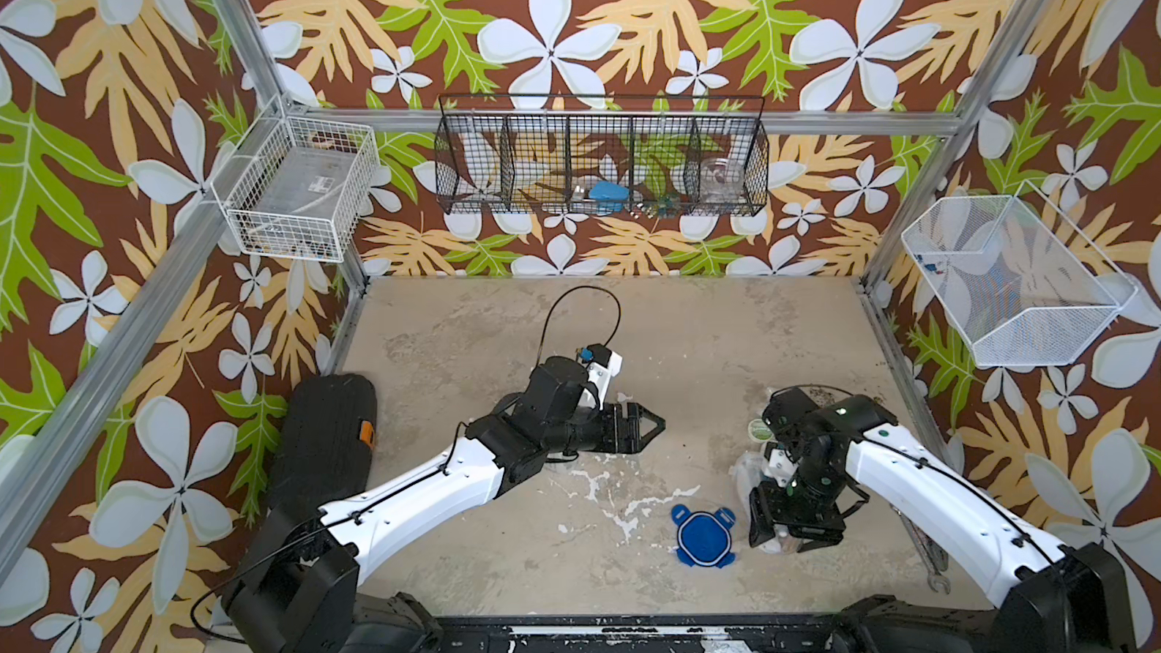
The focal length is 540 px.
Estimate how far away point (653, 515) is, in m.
0.89
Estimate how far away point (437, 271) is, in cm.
126.1
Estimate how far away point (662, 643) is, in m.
0.78
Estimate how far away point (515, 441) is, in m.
0.61
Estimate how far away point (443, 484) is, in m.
0.53
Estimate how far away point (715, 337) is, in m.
1.13
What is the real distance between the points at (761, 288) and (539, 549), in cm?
74.8
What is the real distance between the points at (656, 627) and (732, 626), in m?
0.11
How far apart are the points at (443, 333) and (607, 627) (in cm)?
64.9
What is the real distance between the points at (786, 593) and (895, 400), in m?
0.46
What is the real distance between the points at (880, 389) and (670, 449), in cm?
44.6
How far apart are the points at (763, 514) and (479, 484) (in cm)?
38.8
